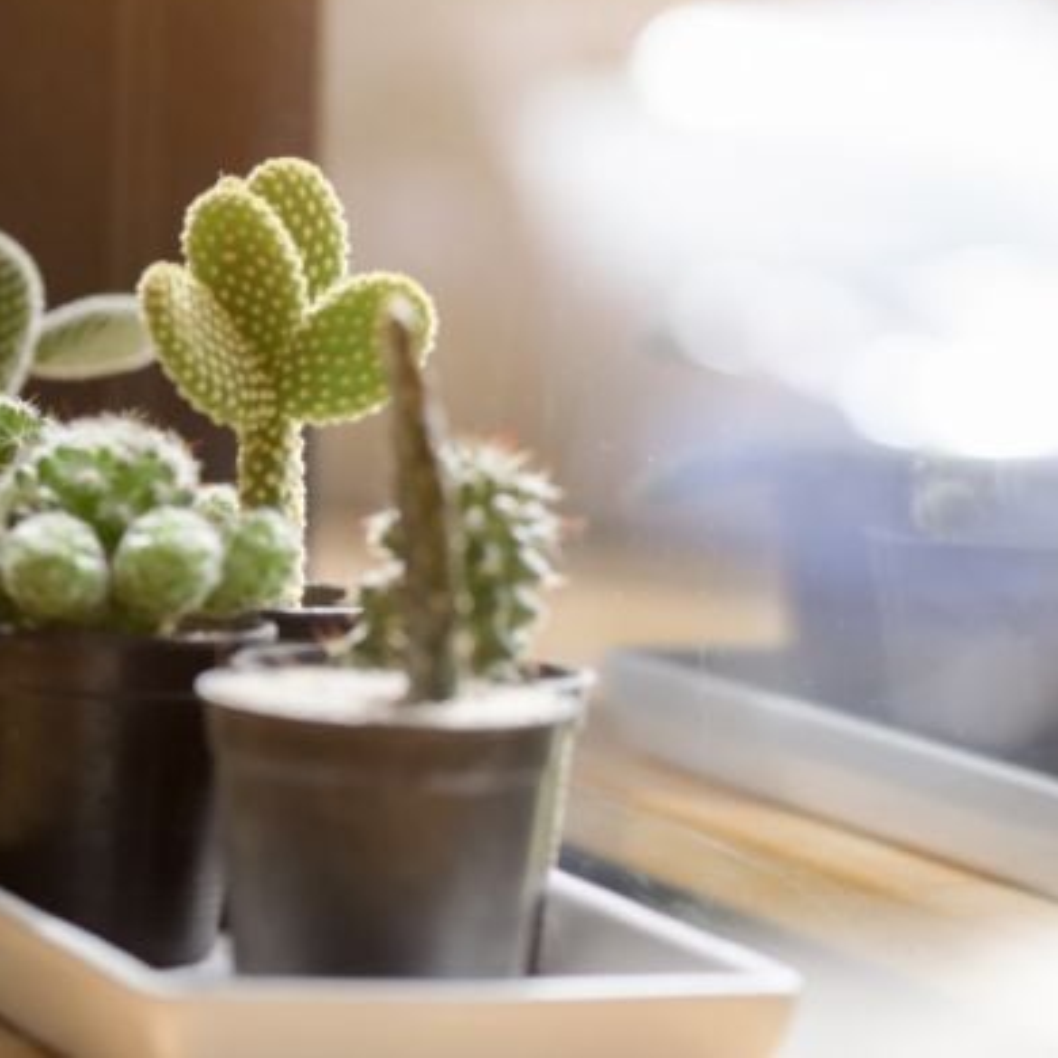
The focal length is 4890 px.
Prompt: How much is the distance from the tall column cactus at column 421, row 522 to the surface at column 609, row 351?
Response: 28.6 cm

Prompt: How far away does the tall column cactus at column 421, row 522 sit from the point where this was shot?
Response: 75.8 cm

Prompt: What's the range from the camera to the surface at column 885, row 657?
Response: 91.7 cm

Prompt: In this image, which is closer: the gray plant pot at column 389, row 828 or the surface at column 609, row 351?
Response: the gray plant pot at column 389, row 828

